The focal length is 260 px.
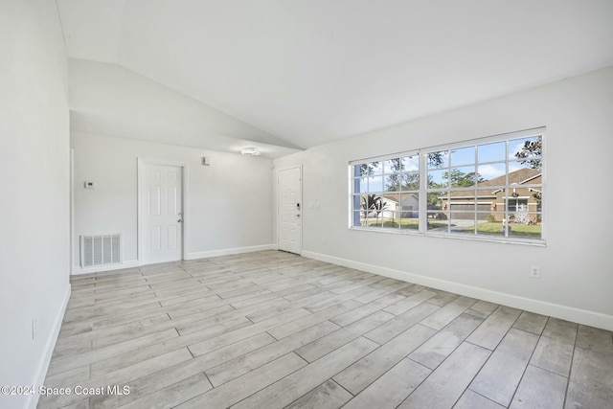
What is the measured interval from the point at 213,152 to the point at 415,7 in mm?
4732

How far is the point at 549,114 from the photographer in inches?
109

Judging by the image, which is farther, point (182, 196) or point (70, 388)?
point (182, 196)

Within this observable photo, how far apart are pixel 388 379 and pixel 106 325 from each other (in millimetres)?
2668

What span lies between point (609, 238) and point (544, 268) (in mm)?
587

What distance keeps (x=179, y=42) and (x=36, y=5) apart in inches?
60.7

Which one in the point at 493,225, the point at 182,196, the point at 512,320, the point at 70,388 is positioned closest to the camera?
the point at 70,388

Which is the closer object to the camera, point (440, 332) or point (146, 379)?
point (146, 379)

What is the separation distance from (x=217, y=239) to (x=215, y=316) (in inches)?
130

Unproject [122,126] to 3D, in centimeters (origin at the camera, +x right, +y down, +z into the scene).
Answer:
(-299, -126, 417)

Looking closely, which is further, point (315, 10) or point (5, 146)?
point (315, 10)

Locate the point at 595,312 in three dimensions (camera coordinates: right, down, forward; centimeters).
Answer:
(283, 106, 252)

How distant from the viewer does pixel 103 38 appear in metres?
3.28

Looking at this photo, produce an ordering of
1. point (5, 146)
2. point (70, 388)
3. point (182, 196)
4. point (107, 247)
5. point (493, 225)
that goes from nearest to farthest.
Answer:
point (5, 146)
point (70, 388)
point (493, 225)
point (107, 247)
point (182, 196)

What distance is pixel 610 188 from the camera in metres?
2.46

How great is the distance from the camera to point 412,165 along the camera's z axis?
4.00 meters

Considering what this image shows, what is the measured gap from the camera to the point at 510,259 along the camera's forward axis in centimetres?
300

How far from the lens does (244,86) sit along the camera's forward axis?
3836 mm

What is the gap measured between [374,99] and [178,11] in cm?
248

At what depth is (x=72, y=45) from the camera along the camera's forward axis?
10.9 feet

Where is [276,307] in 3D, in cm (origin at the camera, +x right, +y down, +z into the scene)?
(-35, 119, 296)

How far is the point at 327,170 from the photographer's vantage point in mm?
5289

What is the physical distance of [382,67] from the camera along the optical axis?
2.92 meters
